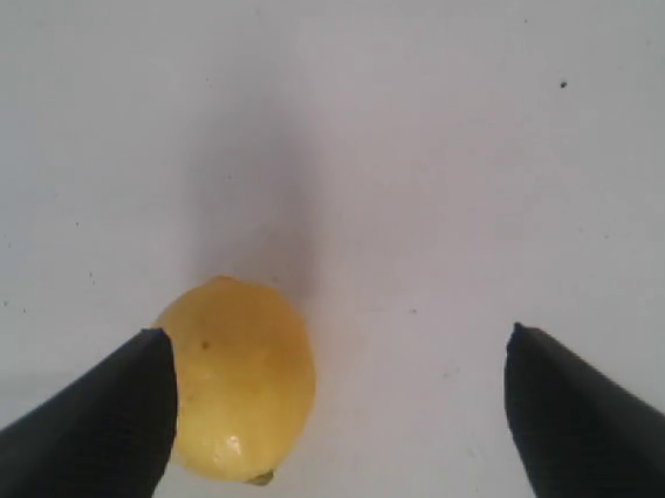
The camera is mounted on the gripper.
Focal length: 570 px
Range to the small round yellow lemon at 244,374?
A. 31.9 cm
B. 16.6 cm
B
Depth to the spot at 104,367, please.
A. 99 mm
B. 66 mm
A
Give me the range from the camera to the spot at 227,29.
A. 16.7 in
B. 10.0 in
B
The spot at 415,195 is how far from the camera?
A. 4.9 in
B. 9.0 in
B
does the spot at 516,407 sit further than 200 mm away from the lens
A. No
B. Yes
A
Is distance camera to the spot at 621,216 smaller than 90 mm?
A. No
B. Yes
A
